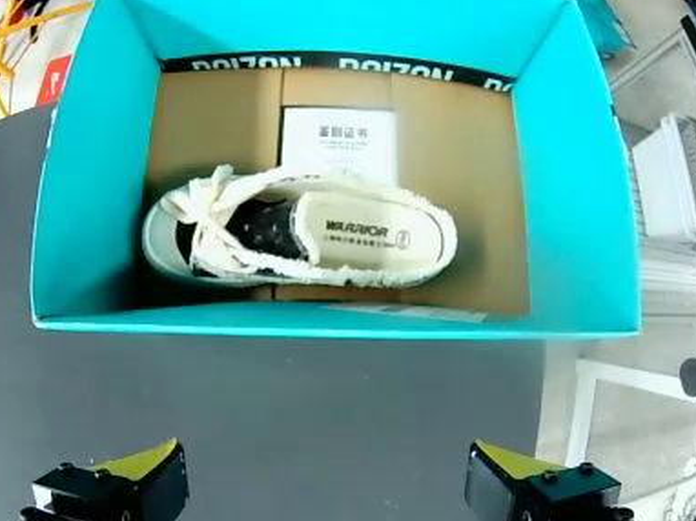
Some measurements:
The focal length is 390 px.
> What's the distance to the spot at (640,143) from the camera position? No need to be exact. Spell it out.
Twenty-three inches
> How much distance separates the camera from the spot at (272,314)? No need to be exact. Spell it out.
Ten inches
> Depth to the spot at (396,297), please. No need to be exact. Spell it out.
Fourteen inches
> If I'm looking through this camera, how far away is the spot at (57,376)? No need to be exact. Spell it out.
Thirteen inches
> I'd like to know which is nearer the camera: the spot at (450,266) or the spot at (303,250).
The spot at (303,250)
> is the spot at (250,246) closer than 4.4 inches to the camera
No
